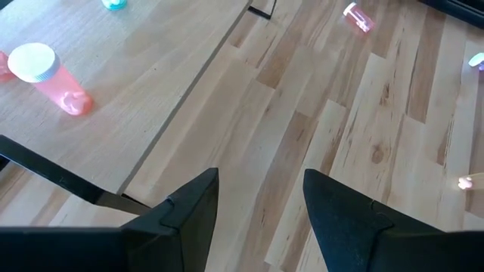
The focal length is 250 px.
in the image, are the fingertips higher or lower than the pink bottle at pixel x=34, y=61 lower
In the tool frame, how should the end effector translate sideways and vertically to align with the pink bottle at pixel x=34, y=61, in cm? left 14.4 cm; up 4.8 cm
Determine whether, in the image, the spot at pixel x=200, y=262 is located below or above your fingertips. below
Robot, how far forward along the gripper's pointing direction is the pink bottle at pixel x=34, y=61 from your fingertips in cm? 6.5 cm
